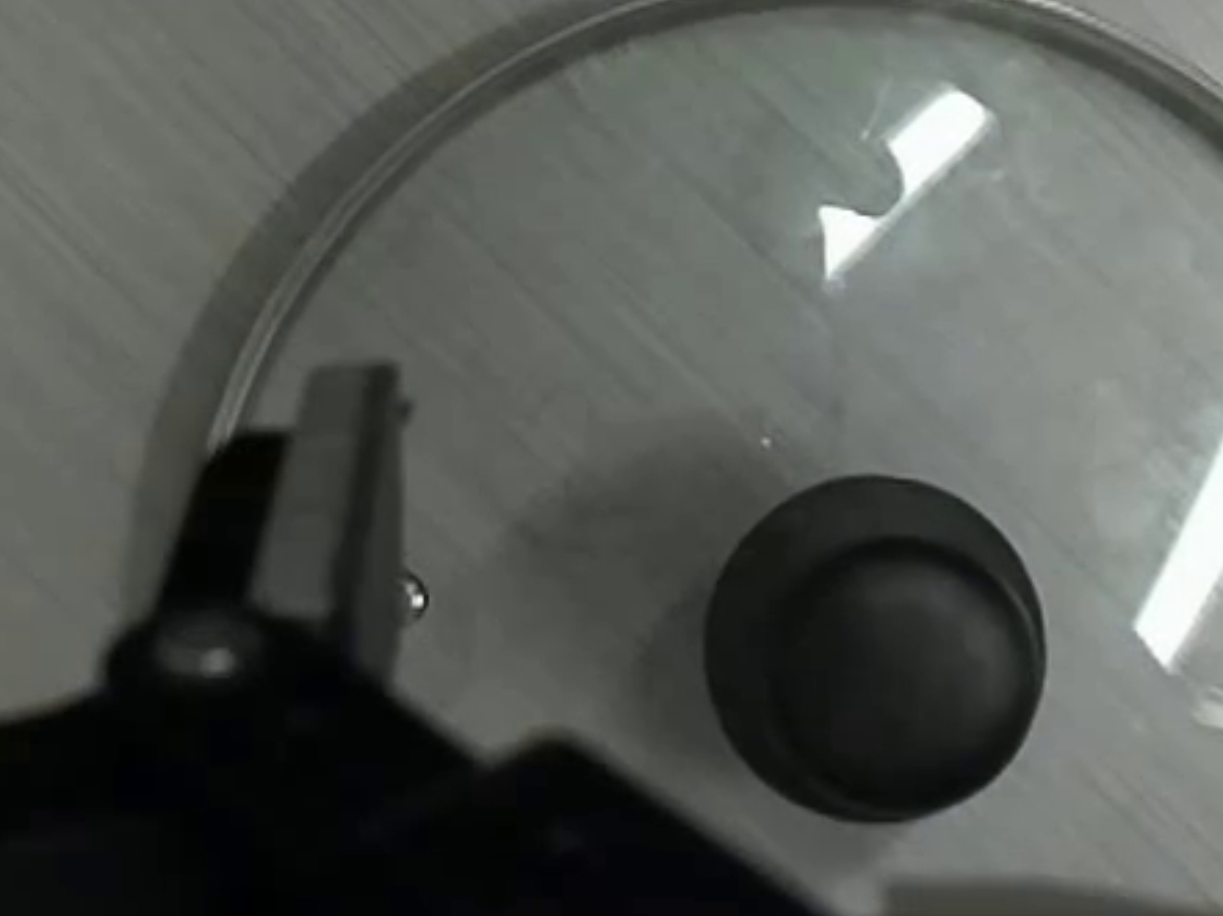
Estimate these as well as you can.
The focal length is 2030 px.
Judging by the image, how wide do you think the small round black knob seen at 875,607 is?
(a) 0.056 m (b) 0.114 m
Answer: a
Work out how far the lid seen at 950,518 is from the small round black knob seen at 875,607.
(a) 0.026 m (b) 0.055 m
Answer: a
i need the depth for the lid seen at 950,518
(a) 0.349 m (b) 0.115 m (c) 0.201 m
Answer: a
Estimate how far from the lens the small round black knob seen at 875,607 is.
(a) 0.175 m (b) 0.331 m
Answer: b
